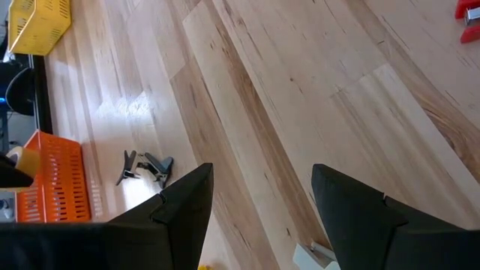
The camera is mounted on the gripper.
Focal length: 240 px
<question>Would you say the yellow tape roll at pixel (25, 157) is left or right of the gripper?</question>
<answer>I'm going with left.</answer>
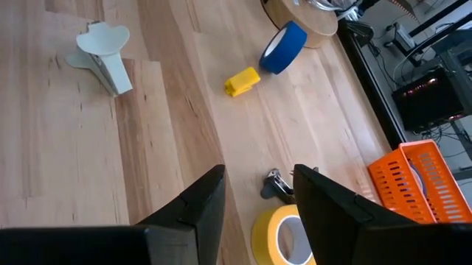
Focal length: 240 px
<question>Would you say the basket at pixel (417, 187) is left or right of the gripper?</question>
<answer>I'm going with right.</answer>
